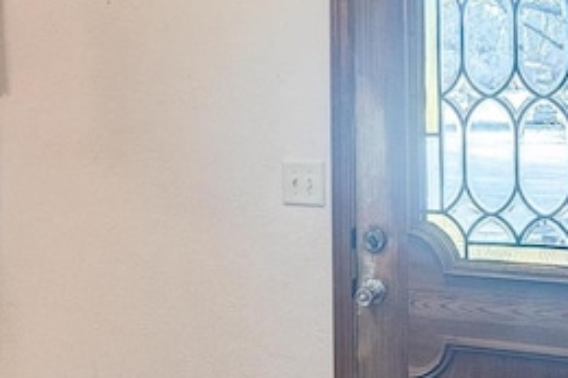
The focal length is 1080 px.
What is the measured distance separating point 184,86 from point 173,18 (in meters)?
0.18

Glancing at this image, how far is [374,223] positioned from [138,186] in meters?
0.73

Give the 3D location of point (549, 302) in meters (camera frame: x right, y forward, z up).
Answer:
(0.62, 2.51, -0.27)

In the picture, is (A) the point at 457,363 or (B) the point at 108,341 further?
(B) the point at 108,341

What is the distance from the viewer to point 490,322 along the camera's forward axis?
2576 mm

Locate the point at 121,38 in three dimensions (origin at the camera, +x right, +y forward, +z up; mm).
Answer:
(-455, 3024, 420)

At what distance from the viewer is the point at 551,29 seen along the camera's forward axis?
2458 millimetres

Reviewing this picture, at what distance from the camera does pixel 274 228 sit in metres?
2.83

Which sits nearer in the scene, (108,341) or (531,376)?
(531,376)

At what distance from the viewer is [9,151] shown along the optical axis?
10.6 feet

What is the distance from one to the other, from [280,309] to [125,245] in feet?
1.71

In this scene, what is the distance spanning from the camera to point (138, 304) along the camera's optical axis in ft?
10.0

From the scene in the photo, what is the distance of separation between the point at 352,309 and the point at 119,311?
75cm

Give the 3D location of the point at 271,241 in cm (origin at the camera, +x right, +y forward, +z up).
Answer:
(-3, 283, -14)

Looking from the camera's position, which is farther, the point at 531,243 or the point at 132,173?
the point at 132,173

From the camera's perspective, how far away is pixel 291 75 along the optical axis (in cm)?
278

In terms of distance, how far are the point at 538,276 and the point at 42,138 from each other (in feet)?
4.92

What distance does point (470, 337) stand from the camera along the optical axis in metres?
2.60

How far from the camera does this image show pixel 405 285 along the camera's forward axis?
267 centimetres

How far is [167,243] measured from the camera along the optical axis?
2.99 meters

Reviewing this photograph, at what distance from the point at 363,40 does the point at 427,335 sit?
0.74m
